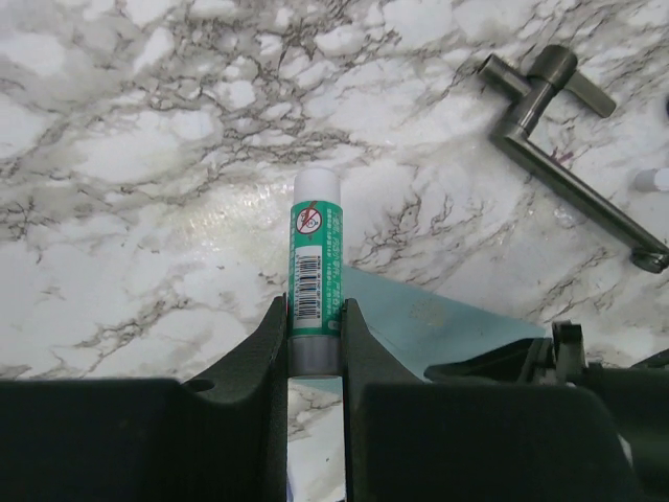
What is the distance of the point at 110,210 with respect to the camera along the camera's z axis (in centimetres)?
32.6

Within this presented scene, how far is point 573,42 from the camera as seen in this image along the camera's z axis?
0.341 m

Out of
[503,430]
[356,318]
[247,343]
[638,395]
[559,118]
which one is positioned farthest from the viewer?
[559,118]

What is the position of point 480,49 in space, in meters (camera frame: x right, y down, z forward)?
(0.118, -0.170, 0.336)

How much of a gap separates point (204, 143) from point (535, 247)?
29.4 centimetres

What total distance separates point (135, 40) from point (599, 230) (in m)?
0.419

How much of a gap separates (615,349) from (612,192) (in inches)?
5.71

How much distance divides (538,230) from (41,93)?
0.420 meters

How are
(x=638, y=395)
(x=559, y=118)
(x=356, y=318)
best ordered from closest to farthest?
(x=356, y=318) < (x=638, y=395) < (x=559, y=118)

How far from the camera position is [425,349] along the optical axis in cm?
36.1

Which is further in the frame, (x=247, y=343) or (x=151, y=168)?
(x=151, y=168)

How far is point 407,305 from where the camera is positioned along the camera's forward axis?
35.5 cm

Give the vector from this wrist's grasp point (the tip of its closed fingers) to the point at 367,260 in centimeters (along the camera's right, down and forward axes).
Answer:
(3.2, -1.5, 19.9)

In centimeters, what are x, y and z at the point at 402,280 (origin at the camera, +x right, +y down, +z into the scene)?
(5.6, 2.1, 35.3)

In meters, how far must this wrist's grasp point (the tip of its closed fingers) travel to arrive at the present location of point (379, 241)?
0.205

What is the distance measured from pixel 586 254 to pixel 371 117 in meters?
0.227

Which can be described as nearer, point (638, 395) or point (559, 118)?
point (638, 395)

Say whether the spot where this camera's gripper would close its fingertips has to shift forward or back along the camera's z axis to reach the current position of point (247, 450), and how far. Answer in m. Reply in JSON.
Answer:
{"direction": "back", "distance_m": 0.095}

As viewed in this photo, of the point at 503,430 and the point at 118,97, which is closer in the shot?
the point at 503,430

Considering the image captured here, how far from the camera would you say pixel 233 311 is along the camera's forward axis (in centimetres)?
34.4

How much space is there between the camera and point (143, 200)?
32.8 cm

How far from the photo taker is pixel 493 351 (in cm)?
27.9

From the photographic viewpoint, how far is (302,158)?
334 mm

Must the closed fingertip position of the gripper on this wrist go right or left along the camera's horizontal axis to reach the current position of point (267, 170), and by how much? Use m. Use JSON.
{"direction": "left", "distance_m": 0.051}

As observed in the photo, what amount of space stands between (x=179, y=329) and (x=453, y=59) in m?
0.319

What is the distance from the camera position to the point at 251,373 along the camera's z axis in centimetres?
8.2

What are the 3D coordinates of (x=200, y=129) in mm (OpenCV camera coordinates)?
(-110, -101, 325)
